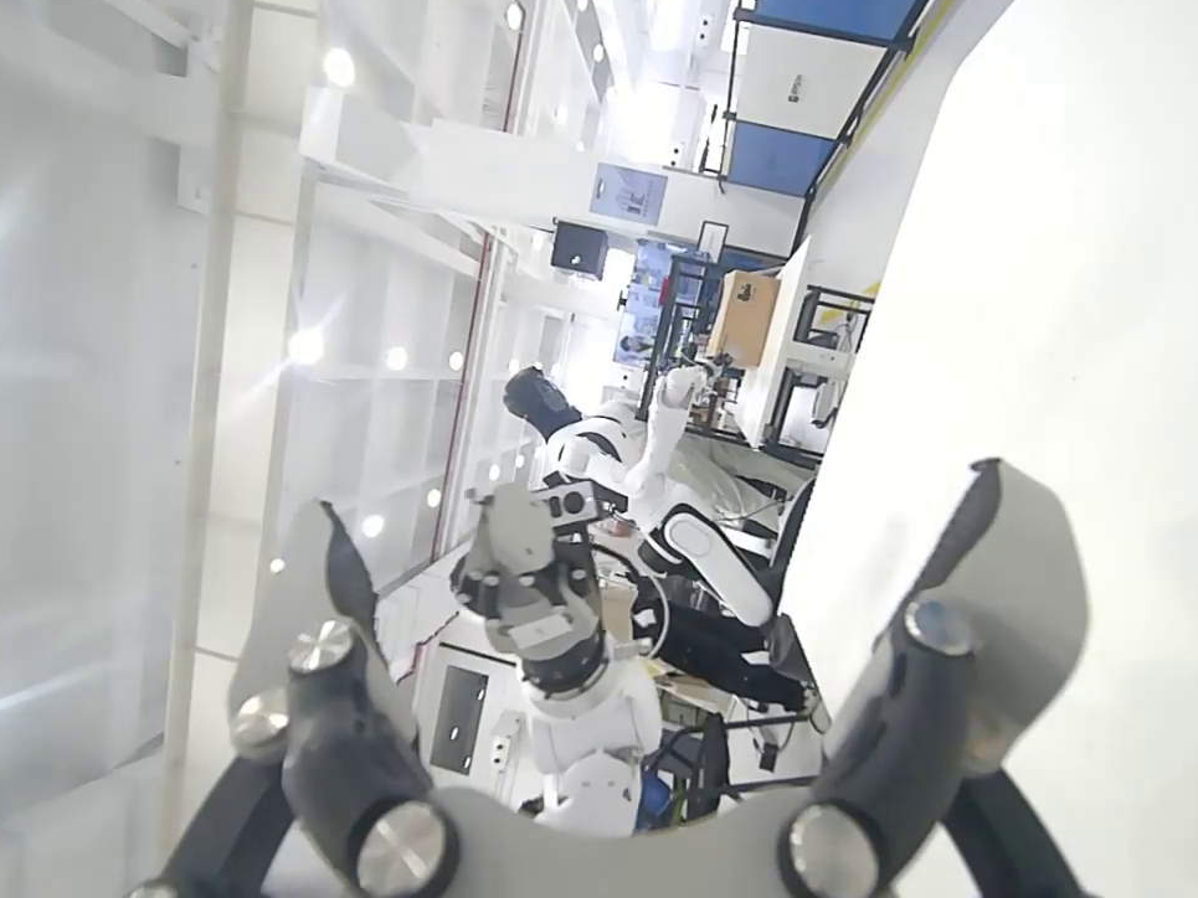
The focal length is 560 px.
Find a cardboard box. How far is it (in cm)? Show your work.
Pixel: (746, 308)
Endpoints: (732, 362), (754, 273)
Apparent span = sqrt((754 - 732)**2 + (362 - 273)**2) = 92 px
Real span ~ 27.1 cm
Distance = focal length * real span / apparent span = 560 * 27.1 / 92 = 165.0 cm
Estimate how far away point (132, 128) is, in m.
2.430
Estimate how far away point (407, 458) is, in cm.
478.7
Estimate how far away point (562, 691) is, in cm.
38.1
